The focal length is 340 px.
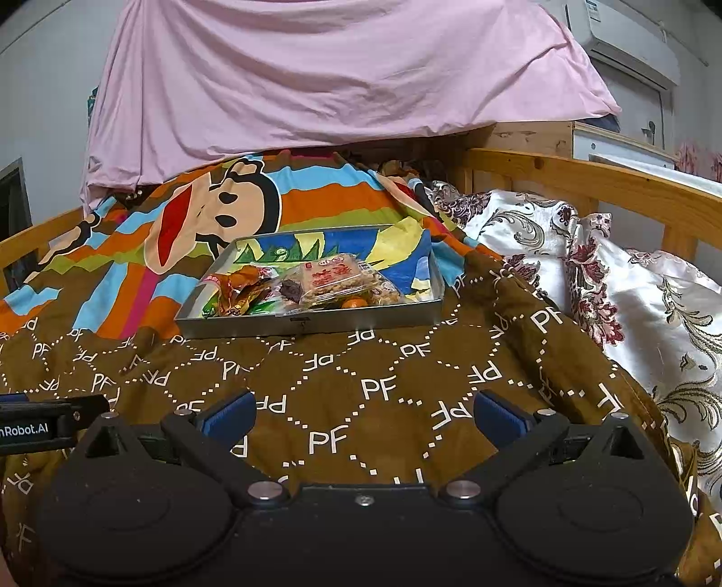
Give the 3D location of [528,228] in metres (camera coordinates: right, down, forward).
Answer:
(0.246, -0.126, 0.456)

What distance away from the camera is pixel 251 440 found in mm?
246

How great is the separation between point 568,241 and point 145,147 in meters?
1.10

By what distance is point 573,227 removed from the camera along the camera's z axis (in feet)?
1.15

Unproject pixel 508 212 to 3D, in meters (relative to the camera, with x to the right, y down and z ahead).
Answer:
(0.225, -0.156, 0.481)

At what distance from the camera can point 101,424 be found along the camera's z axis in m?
0.07

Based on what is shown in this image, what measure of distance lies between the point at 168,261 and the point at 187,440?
59.2cm

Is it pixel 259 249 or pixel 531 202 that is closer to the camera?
pixel 531 202

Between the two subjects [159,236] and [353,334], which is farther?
[159,236]

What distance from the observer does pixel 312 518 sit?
49 millimetres

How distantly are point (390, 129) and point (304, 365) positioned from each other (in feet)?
2.08

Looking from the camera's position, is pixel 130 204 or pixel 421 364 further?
pixel 130 204

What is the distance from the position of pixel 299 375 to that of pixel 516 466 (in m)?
0.28

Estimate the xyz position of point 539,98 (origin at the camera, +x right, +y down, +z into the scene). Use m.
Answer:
(0.415, -0.506, 0.604)

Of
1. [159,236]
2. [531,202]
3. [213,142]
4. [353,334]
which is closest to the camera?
[353,334]

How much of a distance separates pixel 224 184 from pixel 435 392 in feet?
2.12

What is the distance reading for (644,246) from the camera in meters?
0.31

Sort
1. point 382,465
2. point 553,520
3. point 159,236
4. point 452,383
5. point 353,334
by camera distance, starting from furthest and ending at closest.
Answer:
1. point 159,236
2. point 353,334
3. point 452,383
4. point 382,465
5. point 553,520

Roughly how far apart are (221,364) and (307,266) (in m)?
0.17

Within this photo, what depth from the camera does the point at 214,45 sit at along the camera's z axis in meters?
0.69

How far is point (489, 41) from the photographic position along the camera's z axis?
58.6cm

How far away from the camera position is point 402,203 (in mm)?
620

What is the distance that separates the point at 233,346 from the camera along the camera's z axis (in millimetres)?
393
